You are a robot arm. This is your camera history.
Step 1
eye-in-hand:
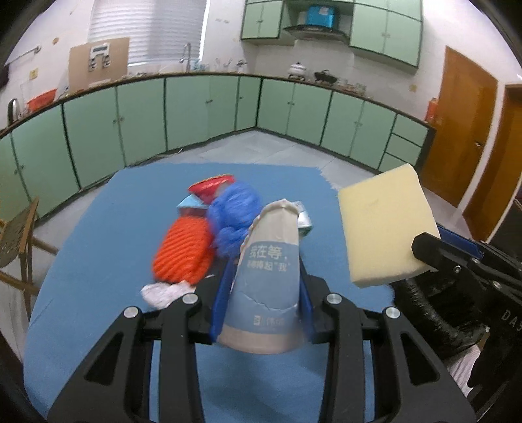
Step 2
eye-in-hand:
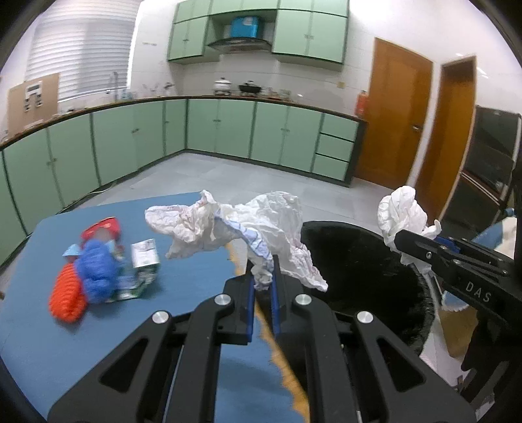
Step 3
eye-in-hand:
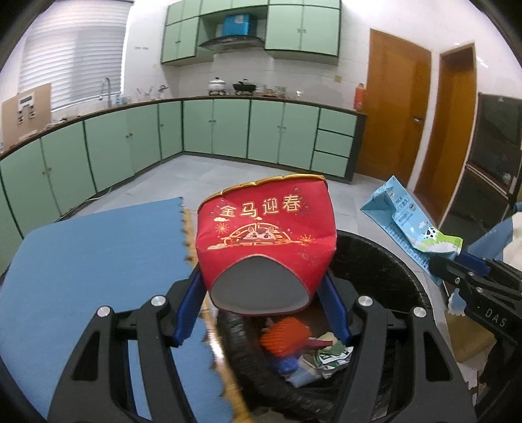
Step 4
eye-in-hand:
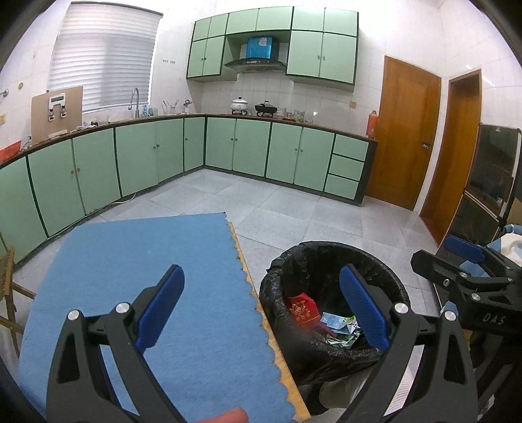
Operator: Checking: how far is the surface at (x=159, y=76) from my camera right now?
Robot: around 192.9 cm
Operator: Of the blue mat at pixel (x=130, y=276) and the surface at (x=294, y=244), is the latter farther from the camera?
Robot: yes
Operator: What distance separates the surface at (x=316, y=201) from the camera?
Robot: around 213.1 cm
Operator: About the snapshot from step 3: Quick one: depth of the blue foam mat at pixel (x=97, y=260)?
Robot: around 26.4 cm
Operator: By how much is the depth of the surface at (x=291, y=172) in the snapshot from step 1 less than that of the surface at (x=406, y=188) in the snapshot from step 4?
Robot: 179.0 cm
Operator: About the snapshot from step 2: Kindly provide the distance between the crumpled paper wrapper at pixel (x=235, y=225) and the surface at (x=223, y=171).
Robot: around 202.2 cm
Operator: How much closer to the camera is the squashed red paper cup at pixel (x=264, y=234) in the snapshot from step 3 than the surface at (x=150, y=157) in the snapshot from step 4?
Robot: 166.7 cm
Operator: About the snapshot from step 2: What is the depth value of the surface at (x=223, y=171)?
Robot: around 203.6 cm
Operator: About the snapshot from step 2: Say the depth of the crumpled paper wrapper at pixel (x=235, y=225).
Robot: around 10.9 cm
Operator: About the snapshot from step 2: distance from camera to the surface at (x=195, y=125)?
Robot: around 228.6 cm
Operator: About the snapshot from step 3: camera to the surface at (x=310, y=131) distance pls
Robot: around 186.6 cm
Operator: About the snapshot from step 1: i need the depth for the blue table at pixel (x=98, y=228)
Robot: around 27.1 cm
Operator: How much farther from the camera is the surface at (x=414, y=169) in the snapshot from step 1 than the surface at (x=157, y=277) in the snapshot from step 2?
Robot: 136.6 cm
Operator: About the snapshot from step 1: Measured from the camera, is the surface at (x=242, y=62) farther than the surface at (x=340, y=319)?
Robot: yes
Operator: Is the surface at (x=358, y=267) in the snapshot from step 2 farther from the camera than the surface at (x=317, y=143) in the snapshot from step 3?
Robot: no
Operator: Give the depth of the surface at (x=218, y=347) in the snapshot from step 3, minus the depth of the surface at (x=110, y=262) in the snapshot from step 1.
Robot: -3.6 cm
